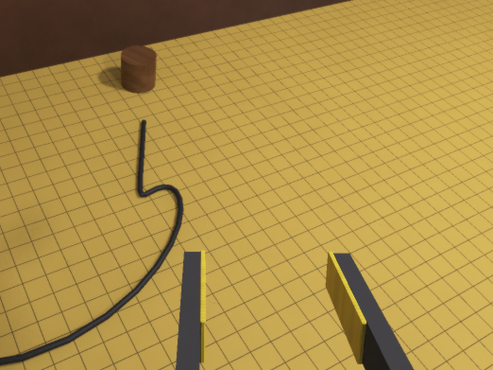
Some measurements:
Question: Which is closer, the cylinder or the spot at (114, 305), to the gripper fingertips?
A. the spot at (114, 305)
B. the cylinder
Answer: A

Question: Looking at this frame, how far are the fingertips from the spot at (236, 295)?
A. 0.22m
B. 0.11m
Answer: A

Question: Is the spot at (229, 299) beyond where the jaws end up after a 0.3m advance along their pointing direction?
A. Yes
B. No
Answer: B

